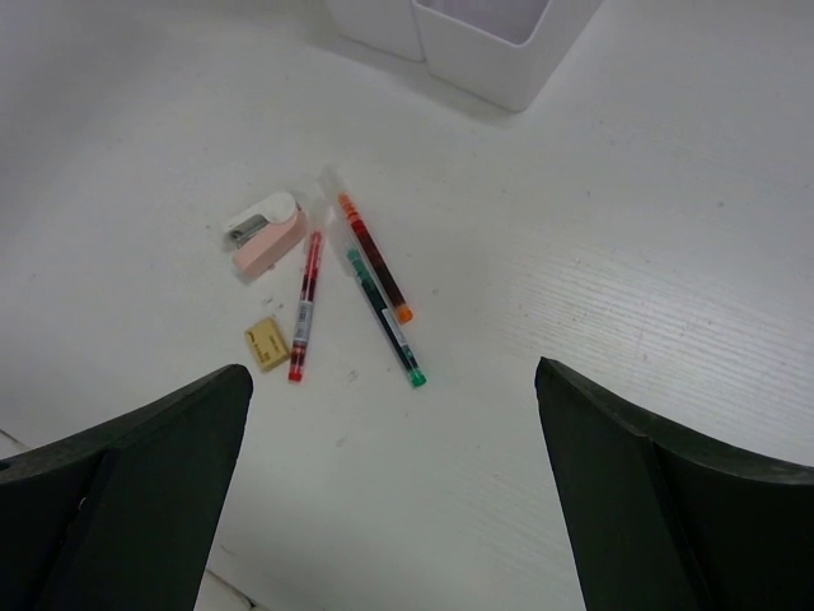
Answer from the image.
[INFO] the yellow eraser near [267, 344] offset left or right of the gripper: left 10cm
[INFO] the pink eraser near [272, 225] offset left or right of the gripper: left 9cm
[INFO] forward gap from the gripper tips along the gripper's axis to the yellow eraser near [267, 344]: 13cm
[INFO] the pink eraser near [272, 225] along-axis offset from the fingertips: 20cm
